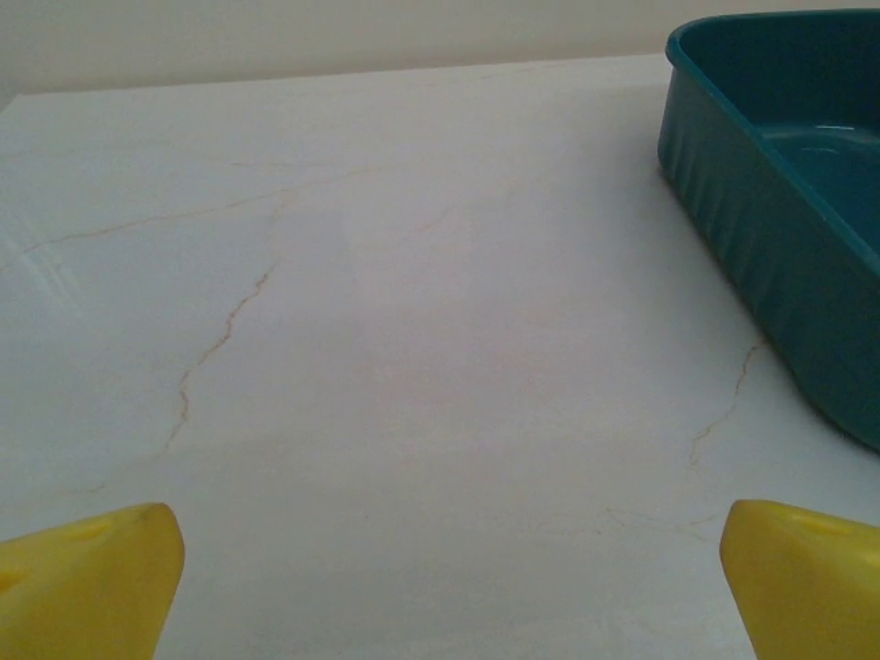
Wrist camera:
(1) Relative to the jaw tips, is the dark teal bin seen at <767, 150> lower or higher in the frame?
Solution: Higher.
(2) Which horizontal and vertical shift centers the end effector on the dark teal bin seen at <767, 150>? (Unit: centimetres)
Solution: Right: 11.3 centimeters / up: 4.7 centimeters.
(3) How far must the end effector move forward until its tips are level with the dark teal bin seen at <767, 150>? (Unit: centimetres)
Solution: About 12.9 centimeters.
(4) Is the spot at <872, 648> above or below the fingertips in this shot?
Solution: Below.
